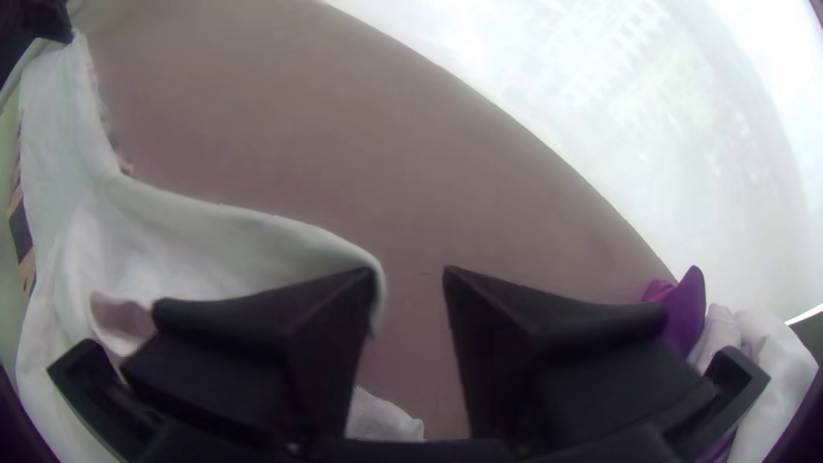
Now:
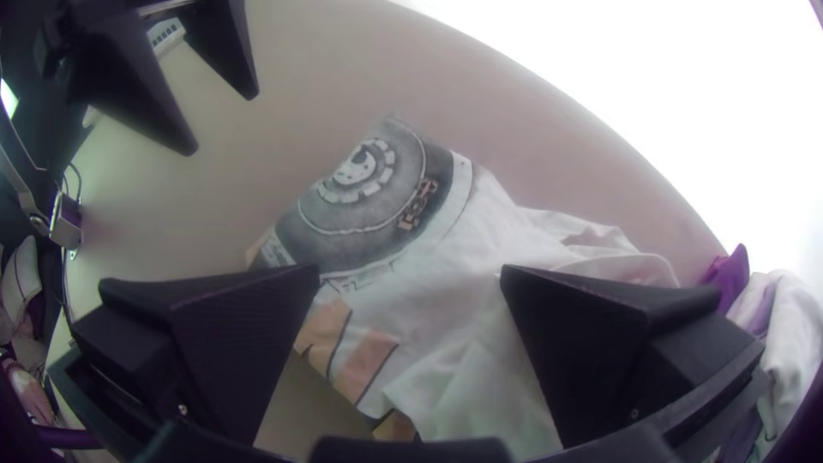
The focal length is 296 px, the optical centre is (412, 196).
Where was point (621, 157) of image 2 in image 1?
[480, 129]
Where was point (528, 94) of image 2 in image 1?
[329, 44]
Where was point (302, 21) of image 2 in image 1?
out of view
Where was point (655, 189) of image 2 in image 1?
[545, 181]
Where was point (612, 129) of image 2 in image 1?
[471, 86]
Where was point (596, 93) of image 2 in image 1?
[455, 38]
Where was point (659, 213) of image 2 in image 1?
[550, 222]
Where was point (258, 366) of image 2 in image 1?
on the gripper
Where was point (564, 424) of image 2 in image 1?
on the gripper
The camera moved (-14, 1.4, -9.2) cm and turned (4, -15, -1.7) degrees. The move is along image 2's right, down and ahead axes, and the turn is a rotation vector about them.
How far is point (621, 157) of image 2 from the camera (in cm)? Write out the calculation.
Same point in image 1: (480, 129)
Lens distortion: too large to triangulate
Estimated depth ≈ 27.1 cm
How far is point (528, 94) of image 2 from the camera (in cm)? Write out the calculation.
Same point in image 1: (329, 44)
Lens distortion: too large to triangulate
Estimated depth ≈ 30.8 cm
